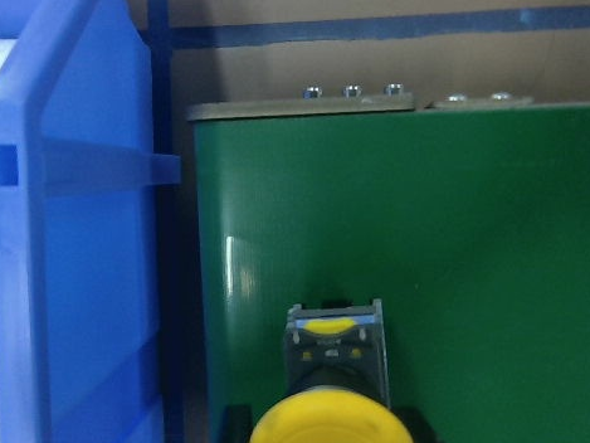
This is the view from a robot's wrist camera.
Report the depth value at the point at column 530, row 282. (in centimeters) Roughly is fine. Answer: 20
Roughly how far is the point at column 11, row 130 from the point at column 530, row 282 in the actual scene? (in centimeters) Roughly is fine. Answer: 17
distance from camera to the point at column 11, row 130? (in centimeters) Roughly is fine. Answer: 14
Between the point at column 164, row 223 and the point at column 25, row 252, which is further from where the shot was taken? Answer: point at column 164, row 223
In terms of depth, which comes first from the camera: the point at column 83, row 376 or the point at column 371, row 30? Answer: point at column 83, row 376
